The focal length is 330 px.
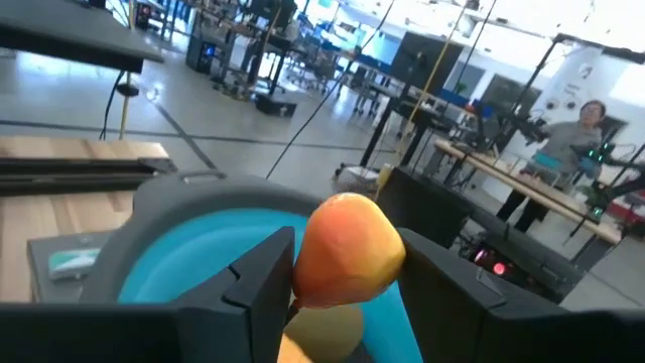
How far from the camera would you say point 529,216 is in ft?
7.16

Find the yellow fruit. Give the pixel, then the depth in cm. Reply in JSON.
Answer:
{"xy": [325, 326], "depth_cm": 19.1}

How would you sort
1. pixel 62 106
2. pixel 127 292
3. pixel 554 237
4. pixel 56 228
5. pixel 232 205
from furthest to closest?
pixel 62 106, pixel 554 237, pixel 56 228, pixel 232 205, pixel 127 292

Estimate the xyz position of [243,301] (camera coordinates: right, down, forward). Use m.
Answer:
(-0.014, 0.022, 0.060)

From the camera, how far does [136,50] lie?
2.559 feet

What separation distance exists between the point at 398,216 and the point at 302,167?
3.835 ft

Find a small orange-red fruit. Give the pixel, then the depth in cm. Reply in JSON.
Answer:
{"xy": [349, 241], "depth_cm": 9.1}

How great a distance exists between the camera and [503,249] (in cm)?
197.4

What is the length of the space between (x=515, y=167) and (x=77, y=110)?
326.4 centimetres

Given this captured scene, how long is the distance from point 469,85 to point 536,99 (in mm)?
891

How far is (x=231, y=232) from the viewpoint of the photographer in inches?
8.41

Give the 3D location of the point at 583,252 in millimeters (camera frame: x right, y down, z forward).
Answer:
(1566, 408, 1923)

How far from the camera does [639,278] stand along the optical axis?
368.9 centimetres

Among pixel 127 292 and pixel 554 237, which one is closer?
pixel 127 292

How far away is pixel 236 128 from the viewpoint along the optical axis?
134.28 inches

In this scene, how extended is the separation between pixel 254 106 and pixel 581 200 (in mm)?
3582

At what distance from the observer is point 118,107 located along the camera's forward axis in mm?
2689

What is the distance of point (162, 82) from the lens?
149.96 inches

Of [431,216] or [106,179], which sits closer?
[106,179]
